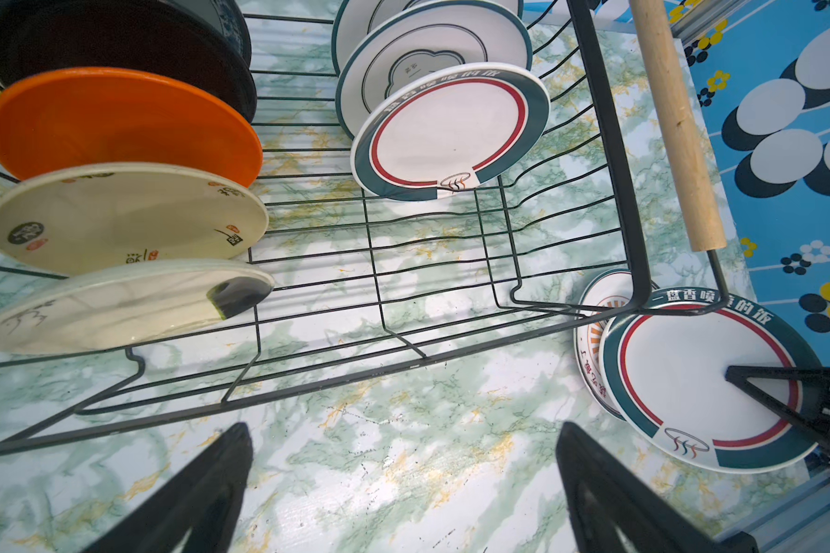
Carrying the orange plate near (x=73, y=117) to the dish rack near (x=337, y=235) means a horizontal move to the right in the frame.
In distance from the camera, the dish rack near (x=337, y=235) compared with the orange plate near (x=73, y=117) is farther.
Since the foremost plate near (x=667, y=357) won't move, the orange plate near (x=73, y=117) must go to the right in the image to meet it.
The depth of the orange plate near (x=73, y=117) relative to the foremost plate near (x=667, y=357), from the camera's perspective: closer.
Sliding the dish rack near (x=337, y=235) over to the foremost plate near (x=667, y=357) would move it in the image in this vertical direction: down.
